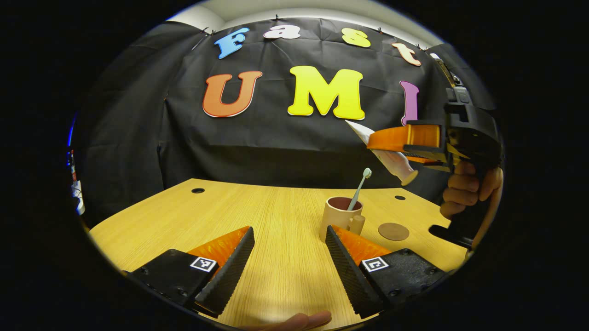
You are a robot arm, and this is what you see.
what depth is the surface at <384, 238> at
248 mm
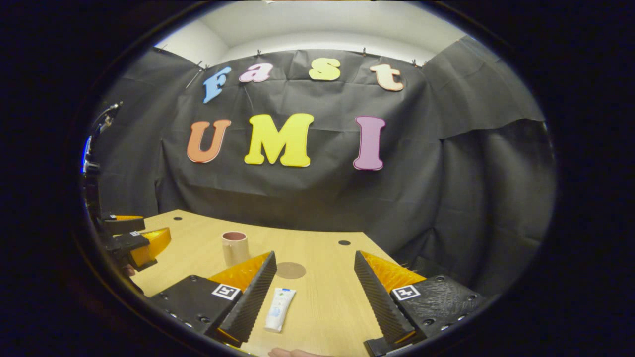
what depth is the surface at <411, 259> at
686 mm
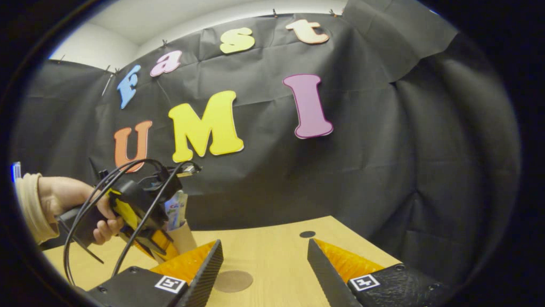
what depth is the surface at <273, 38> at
763 mm
